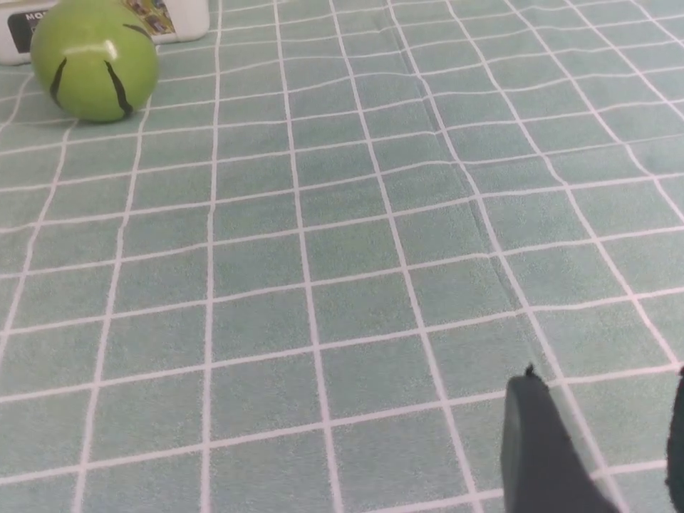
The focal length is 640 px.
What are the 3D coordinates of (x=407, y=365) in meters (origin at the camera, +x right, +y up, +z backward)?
(0.028, -0.048, -0.279)

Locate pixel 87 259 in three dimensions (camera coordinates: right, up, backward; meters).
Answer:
(-0.136, -0.002, -0.352)

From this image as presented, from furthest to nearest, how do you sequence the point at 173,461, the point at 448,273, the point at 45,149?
the point at 45,149 > the point at 448,273 > the point at 173,461

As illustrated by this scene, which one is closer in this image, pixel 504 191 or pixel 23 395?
pixel 23 395

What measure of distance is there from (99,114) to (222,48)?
133 mm

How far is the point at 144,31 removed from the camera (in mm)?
434

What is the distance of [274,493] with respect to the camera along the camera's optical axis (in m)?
0.243

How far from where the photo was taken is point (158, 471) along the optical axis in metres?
0.256

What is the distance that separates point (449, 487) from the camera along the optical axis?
0.237 meters

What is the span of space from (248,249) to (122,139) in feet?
0.499

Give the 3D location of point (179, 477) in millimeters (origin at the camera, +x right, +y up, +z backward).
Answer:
(-63, -86, -253)

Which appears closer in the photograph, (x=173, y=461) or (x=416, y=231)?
(x=173, y=461)

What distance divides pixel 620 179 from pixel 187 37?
359 millimetres

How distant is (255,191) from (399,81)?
0.484ft

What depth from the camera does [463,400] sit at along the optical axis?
263 mm

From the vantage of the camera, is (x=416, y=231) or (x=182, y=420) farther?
(x=416, y=231)

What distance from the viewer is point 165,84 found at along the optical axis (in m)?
0.490

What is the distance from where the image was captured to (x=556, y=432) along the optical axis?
0.300ft

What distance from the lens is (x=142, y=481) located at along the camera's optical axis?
0.254 meters

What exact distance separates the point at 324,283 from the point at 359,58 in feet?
0.776

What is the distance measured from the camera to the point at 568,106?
41.6 centimetres

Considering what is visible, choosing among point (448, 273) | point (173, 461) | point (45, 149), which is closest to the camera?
point (173, 461)

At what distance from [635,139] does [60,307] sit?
0.333m
